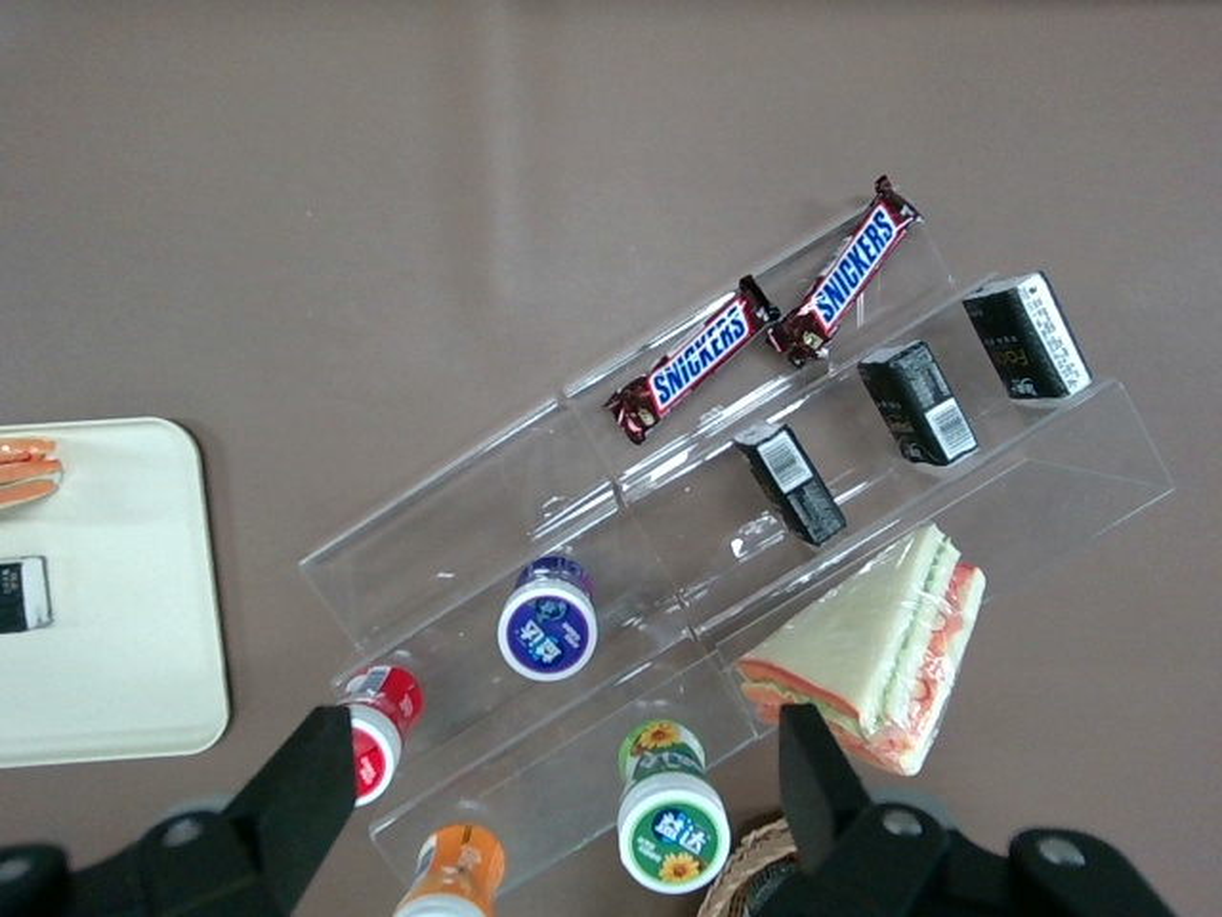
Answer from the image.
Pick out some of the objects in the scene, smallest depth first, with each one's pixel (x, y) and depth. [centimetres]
1. wrapped sandwich: [879, 654]; 35.2 cm
2. white bottle green cap: [673, 828]; 36.0 cm
3. white bottle purple cap: [548, 623]; 41.2 cm
4. small black box: [907, 386]; 43.1 cm
5. small black box: [787, 476]; 43.5 cm
6. chocolate bar: [1022, 327]; 43.5 cm
7. chocolate bar: [806, 331]; 52.6 cm
8. chocolate bar: [640, 404]; 53.1 cm
9. small black box: [23, 591]; 54.5 cm
10. brown wicker basket: [766, 854]; 55.2 cm
11. white tray: [128, 663]; 57.7 cm
12. clear plastic tray: [692, 566]; 58.1 cm

